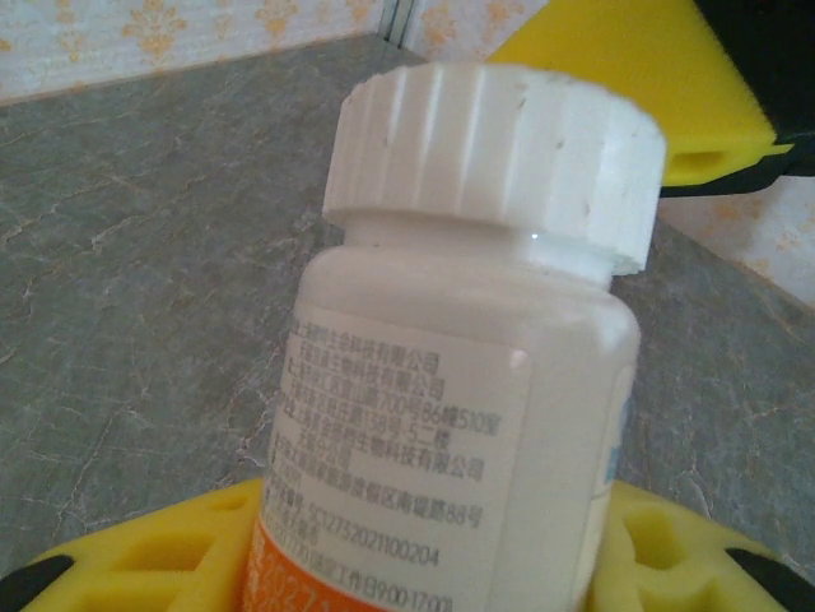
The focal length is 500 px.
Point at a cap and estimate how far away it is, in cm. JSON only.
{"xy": [518, 147], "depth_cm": 5.3}
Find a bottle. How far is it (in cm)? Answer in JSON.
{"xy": [462, 347], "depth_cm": 5.1}
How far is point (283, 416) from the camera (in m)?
0.06
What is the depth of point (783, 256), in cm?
56.1
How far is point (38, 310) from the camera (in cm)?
27.1
